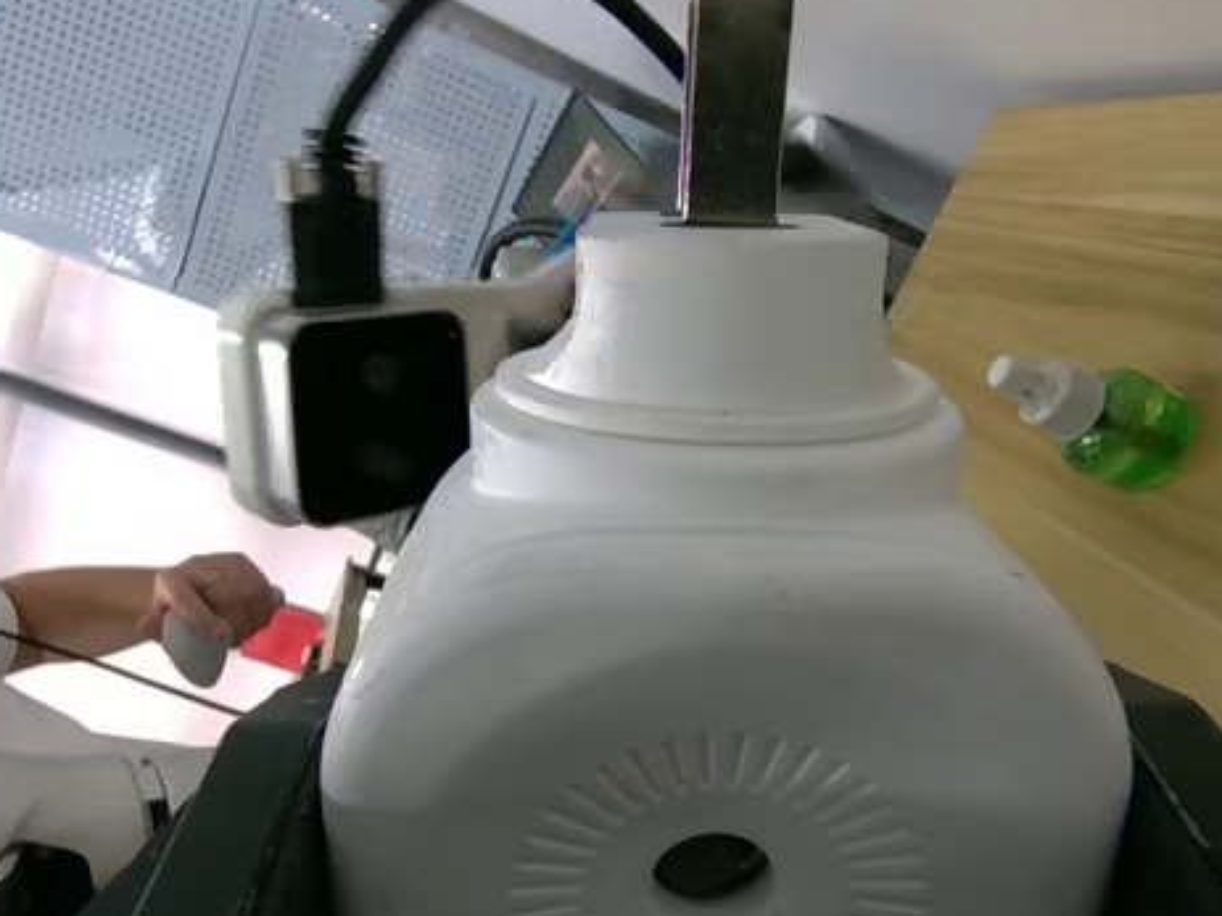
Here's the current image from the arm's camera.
[request] Decide: the ribbed white cap near <1062, 399> or the bottle near <1120, 426>, larger in actual size.
[A] the bottle [B] the ribbed white cap
[reply] A
[request] What does the ribbed white cap near <1062, 399> measure across?
[A] 5.3cm [B] 2.6cm
[reply] B
[request] teleop here, will the bottle near <1120, 426> fit between the pads at 5cm open?
[A] No [B] Yes
[reply] B
